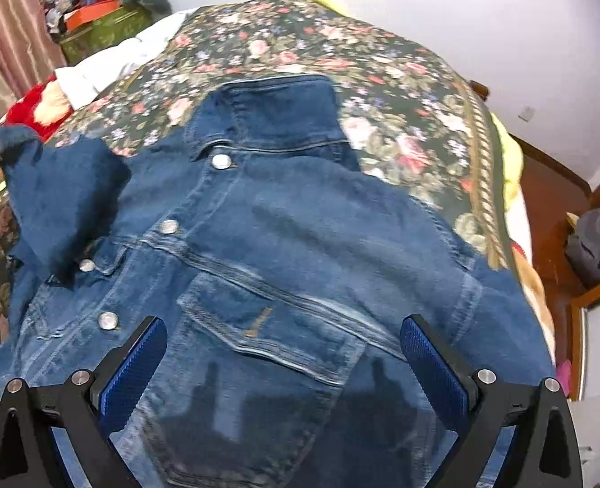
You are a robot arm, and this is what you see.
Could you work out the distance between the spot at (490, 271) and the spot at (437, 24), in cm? 137.1
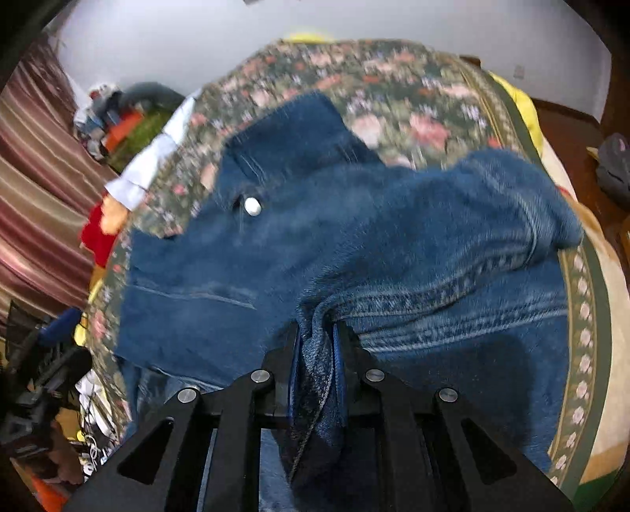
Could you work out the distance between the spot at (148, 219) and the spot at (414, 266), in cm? 46.8
